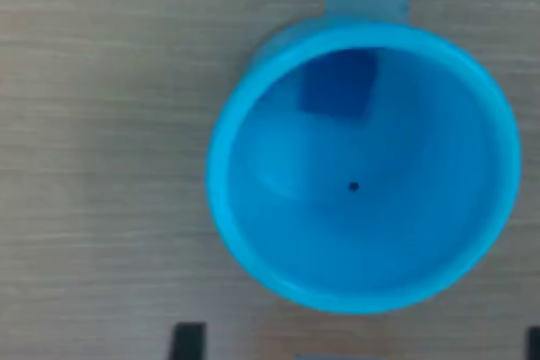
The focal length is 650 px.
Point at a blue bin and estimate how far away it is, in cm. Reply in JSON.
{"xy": [365, 178], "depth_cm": 28.6}
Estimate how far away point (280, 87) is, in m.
0.274
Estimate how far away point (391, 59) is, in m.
0.269
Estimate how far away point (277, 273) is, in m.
0.230
